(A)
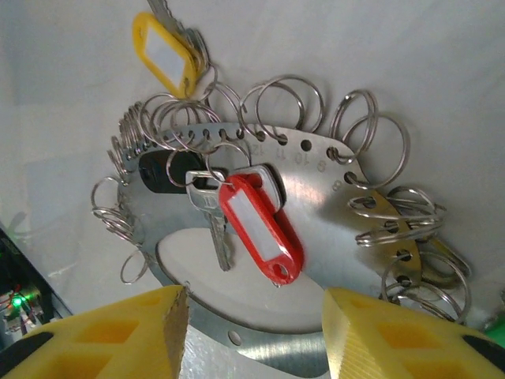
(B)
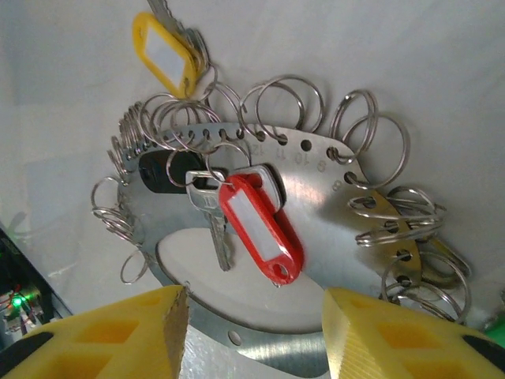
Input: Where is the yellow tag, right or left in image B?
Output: left
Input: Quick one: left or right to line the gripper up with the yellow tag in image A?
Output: left
